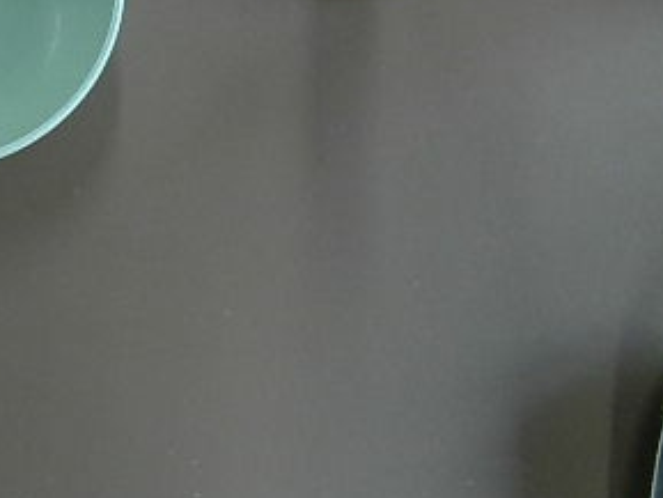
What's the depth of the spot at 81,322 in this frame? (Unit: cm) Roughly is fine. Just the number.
41
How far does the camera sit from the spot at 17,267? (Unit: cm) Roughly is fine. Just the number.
41
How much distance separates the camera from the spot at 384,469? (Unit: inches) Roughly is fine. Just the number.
17
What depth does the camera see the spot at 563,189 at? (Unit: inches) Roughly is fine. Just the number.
17
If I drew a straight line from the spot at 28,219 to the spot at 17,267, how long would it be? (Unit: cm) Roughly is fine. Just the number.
2
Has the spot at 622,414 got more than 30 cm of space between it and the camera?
yes
